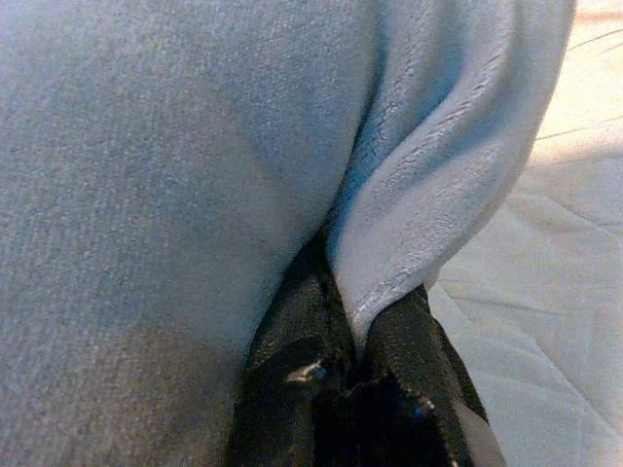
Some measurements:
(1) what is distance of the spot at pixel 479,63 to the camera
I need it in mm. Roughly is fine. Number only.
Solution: 70
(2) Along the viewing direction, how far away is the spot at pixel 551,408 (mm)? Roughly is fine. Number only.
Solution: 195
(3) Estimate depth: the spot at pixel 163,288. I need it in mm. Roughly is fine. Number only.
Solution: 58
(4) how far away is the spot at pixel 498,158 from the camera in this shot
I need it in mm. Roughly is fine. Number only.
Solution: 70
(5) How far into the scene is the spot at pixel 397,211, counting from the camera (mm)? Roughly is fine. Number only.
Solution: 73
